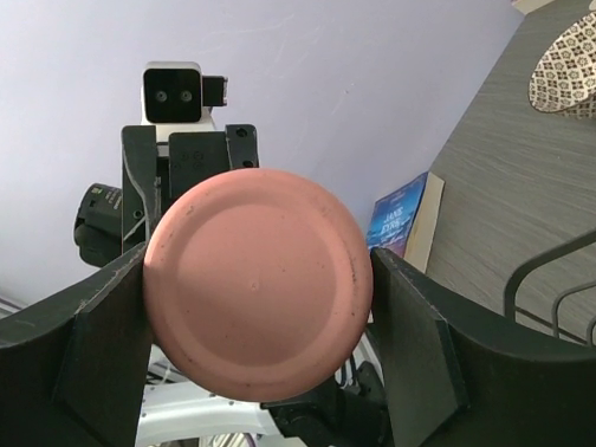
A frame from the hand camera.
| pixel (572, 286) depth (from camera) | 41.7 centimetres |
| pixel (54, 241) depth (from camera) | 73.6 centimetres |
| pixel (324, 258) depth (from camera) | 12.0 centimetres |
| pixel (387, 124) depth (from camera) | 74.7 centimetres |
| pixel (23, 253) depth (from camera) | 73.6 centimetres |
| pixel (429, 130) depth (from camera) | 75.9 centimetres |
